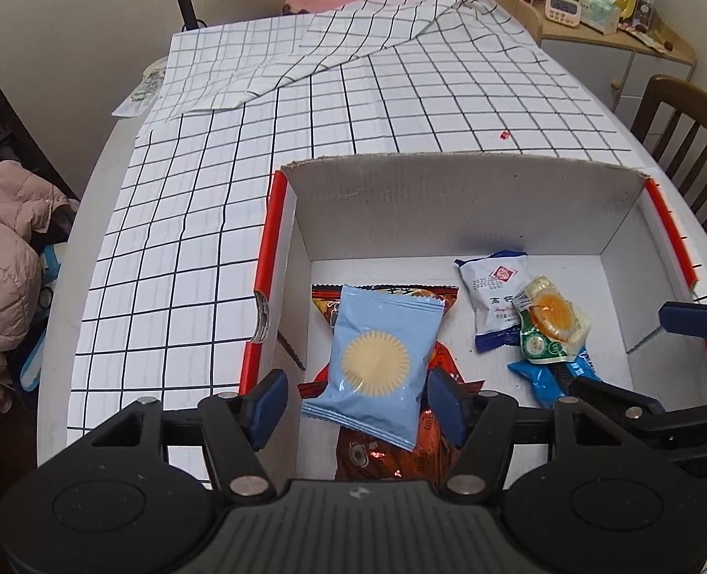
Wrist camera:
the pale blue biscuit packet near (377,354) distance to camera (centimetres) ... 19.7
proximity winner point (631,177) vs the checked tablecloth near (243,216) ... point (631,177)
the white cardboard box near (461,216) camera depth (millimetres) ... 273
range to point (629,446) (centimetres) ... 5.9
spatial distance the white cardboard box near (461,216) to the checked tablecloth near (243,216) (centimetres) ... 21.6
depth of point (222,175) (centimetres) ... 40.2
